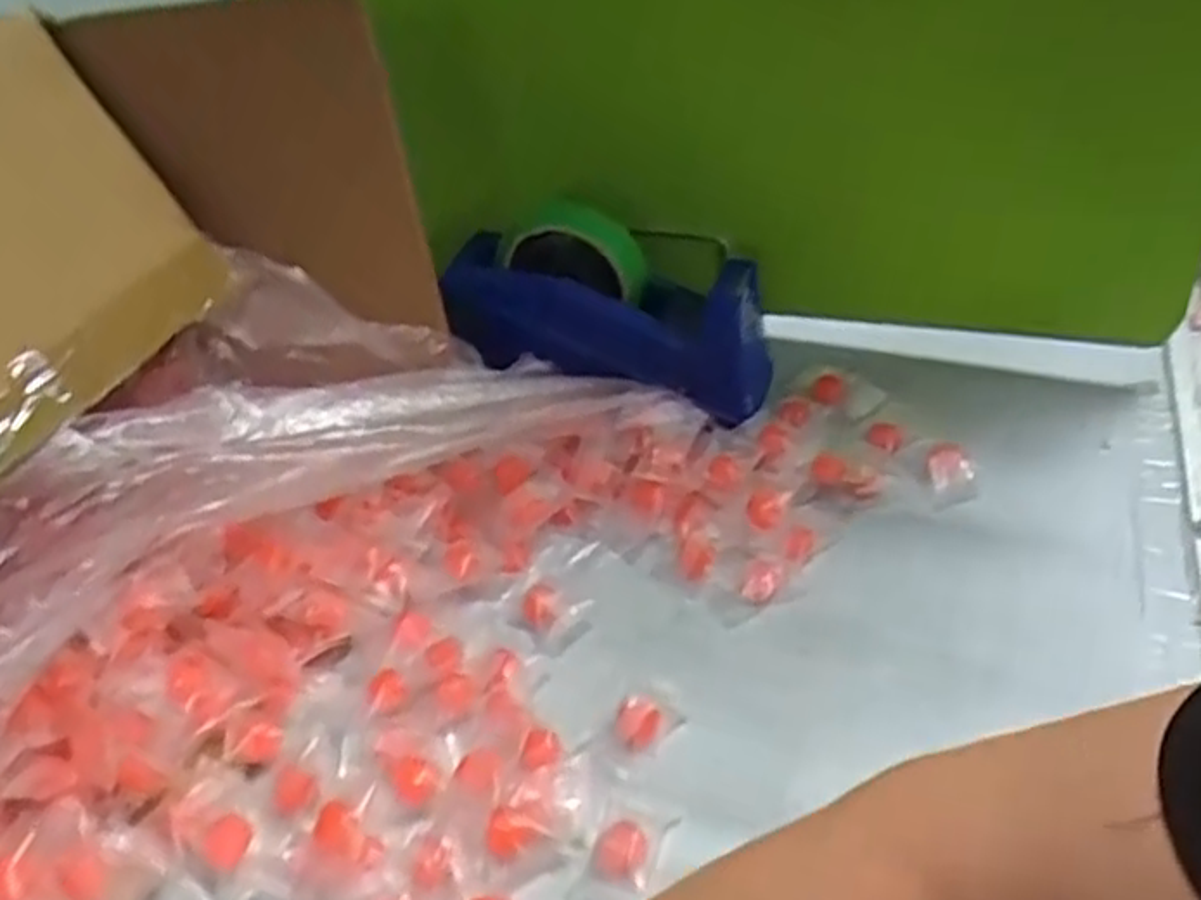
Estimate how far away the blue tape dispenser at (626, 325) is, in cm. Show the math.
Edges: (440, 277), (771, 359)
True size ≈ 21.5 cm
Size in the image = √((771 − 440)² + (359 − 277)²) = 341 px
Focal length ≈ 1000 px
Distance from the camera = focal length × true size / size in the image = 1000 × 21.5 / 341 = 63.0 cm
